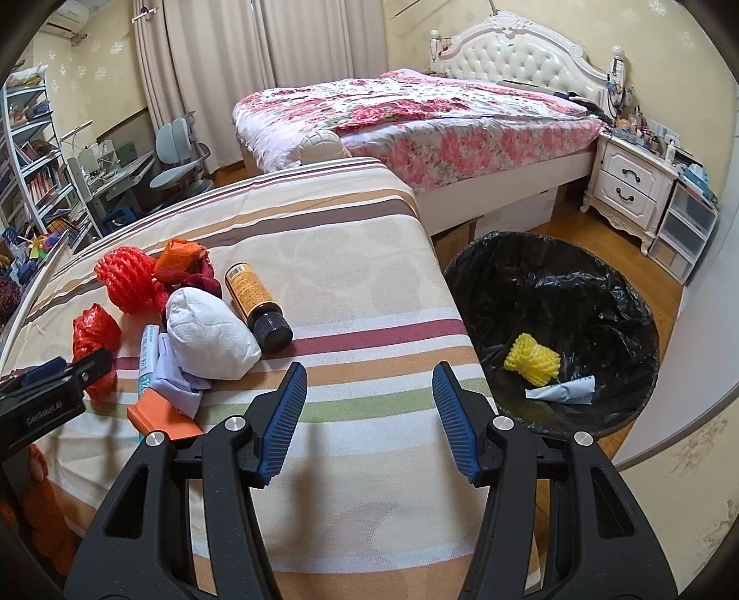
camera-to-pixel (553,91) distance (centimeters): 119.3
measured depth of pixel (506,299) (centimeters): 35.1
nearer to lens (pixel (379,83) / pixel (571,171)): pixel (571,171)
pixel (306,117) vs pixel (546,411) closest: pixel (546,411)
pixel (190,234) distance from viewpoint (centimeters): 28.0
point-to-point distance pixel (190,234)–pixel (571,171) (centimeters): 161.6
